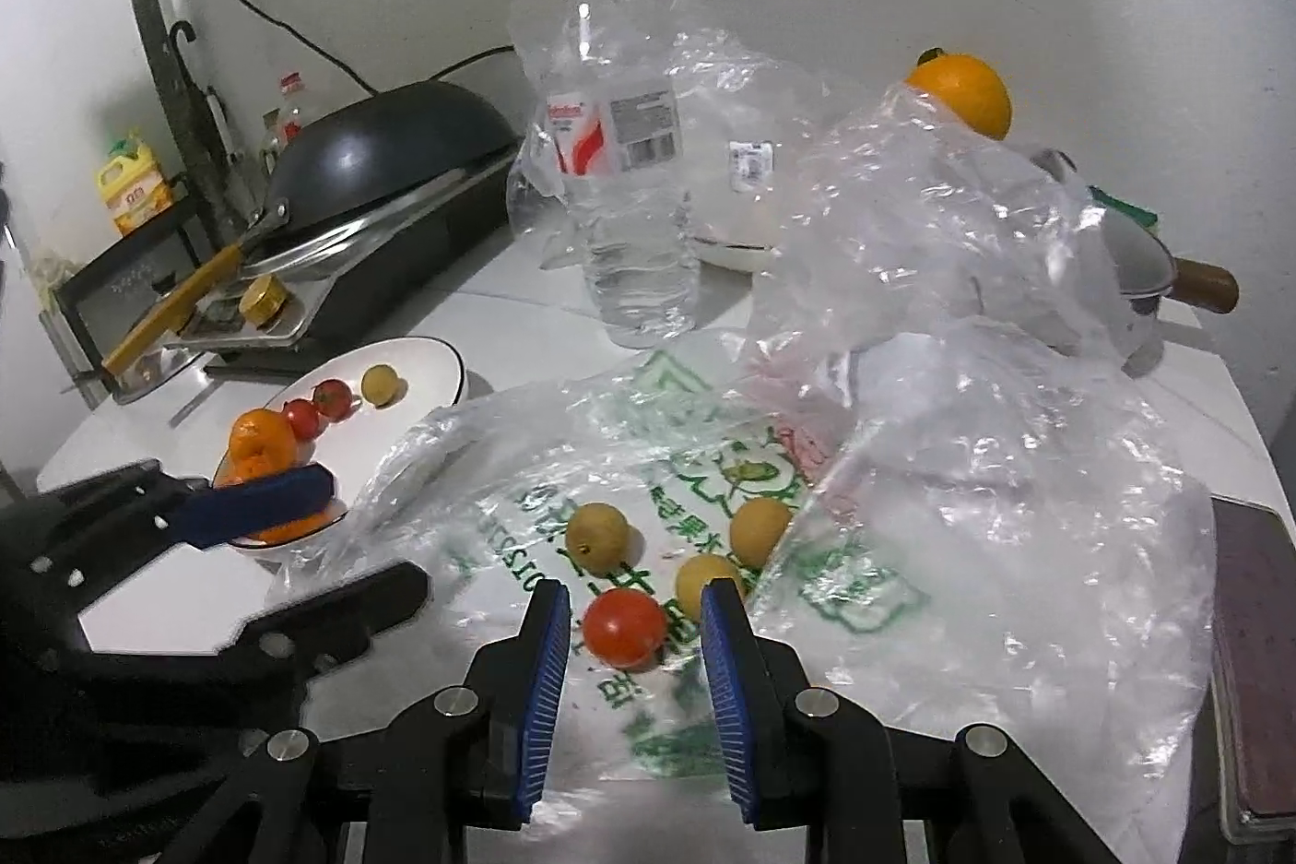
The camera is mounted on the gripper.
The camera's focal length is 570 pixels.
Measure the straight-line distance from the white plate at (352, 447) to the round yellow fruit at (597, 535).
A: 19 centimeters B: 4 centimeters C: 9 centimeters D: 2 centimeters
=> A
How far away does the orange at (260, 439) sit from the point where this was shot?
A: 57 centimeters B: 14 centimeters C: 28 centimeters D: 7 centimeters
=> C
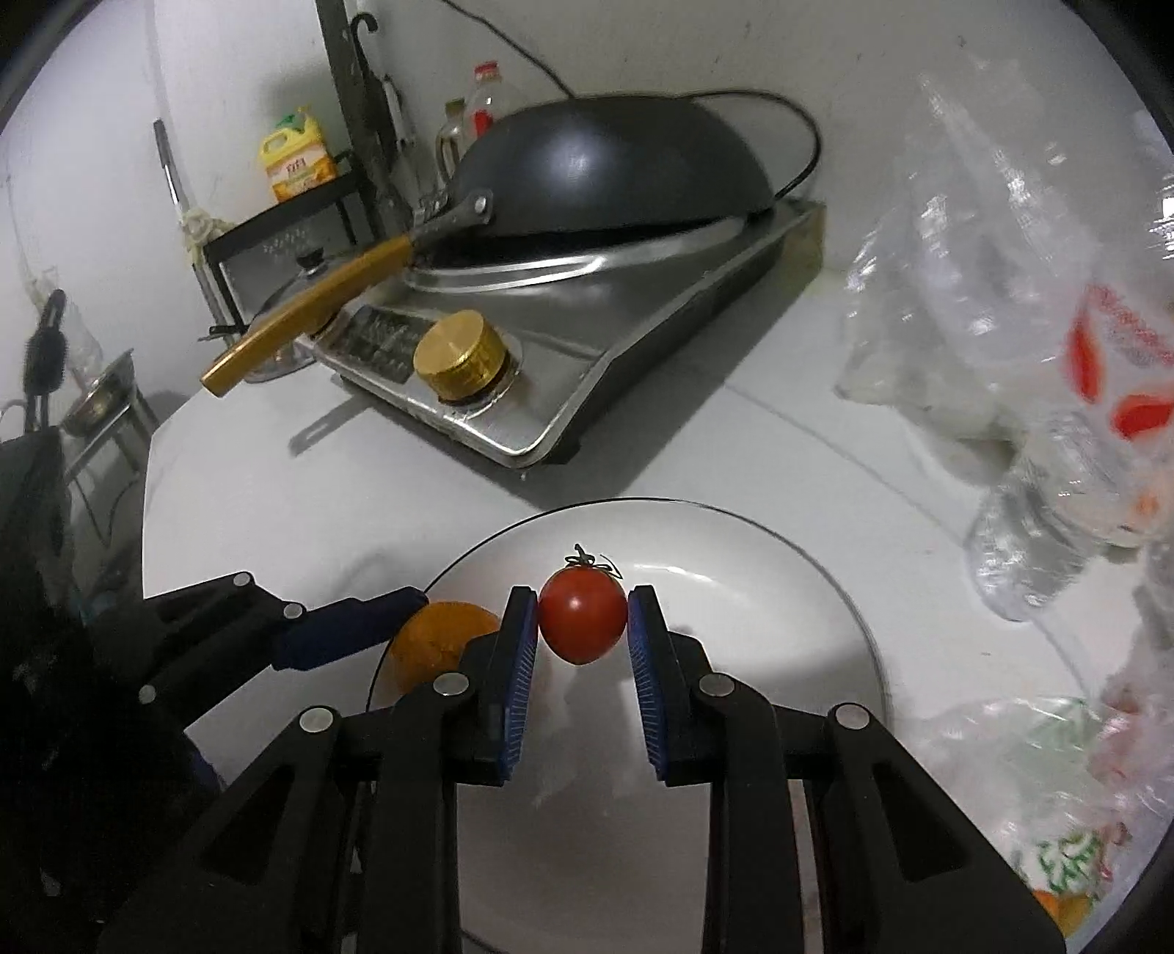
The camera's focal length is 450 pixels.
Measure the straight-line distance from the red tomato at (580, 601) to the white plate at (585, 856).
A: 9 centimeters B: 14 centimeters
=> A
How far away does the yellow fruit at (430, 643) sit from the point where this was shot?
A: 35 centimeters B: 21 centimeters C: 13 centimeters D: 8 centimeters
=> C
